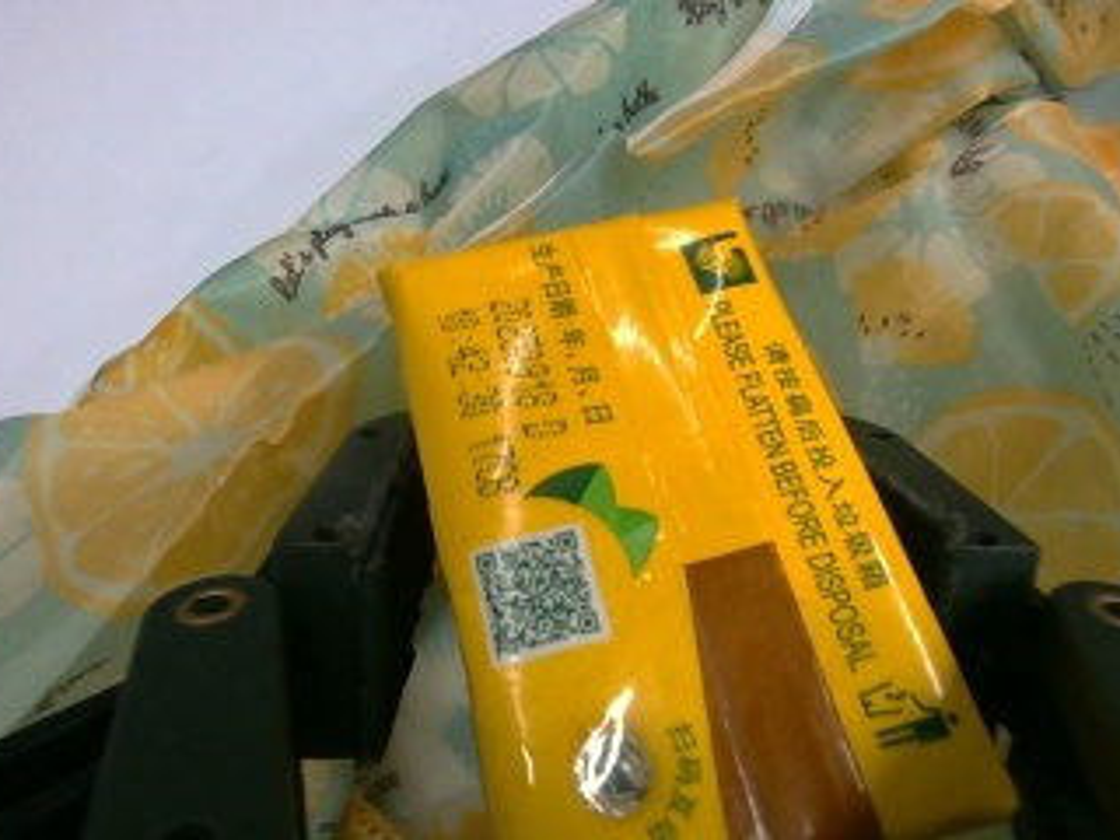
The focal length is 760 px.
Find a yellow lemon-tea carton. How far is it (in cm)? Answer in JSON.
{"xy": [722, 694], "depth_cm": 5.1}
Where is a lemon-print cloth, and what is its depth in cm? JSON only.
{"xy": [999, 166], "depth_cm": 14.8}
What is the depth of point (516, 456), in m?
0.06
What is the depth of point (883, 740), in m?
0.05
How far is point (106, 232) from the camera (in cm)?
21.5
